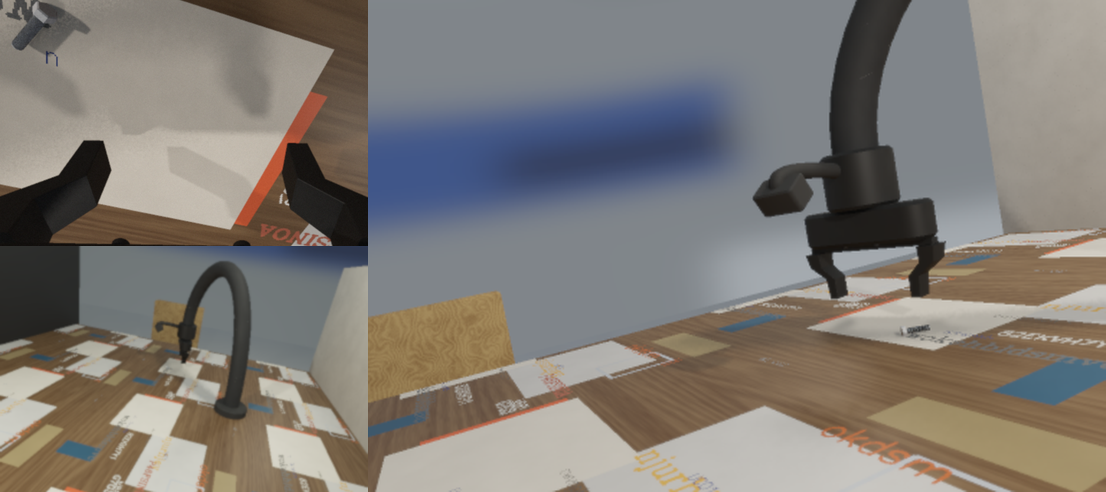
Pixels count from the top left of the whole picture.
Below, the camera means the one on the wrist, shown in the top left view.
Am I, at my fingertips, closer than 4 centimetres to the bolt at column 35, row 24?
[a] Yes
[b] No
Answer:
b
